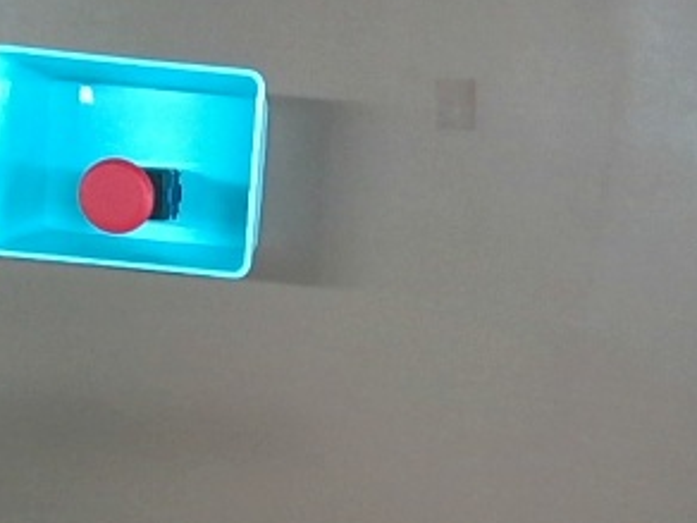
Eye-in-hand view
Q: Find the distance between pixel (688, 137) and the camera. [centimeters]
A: around 54.7 centimeters
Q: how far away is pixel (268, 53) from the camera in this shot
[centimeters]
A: around 55.5 centimeters
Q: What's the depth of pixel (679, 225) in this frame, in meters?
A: around 0.552 meters
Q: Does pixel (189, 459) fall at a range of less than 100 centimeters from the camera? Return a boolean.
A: true
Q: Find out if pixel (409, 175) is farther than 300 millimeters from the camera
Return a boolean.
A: true
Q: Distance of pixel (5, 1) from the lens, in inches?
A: around 22.0 inches
